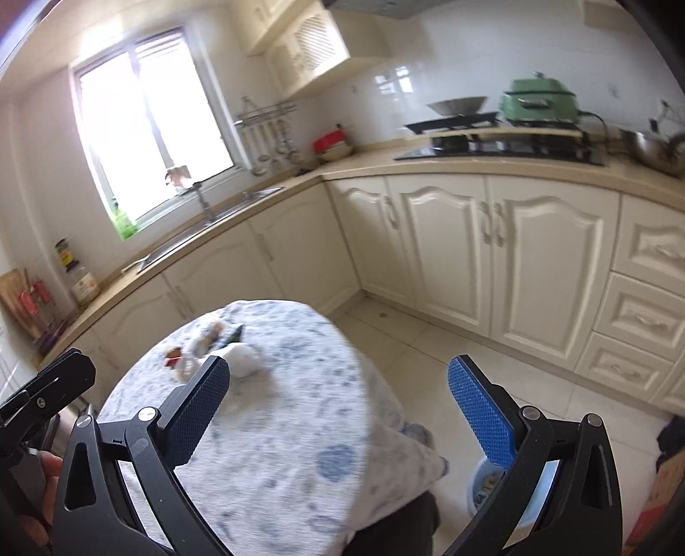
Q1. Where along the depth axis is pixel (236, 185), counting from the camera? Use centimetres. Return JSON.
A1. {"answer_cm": 140.4}

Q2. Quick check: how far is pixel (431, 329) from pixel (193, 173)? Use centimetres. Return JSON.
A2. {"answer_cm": 157.9}

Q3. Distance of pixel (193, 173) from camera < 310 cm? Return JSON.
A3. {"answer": true}

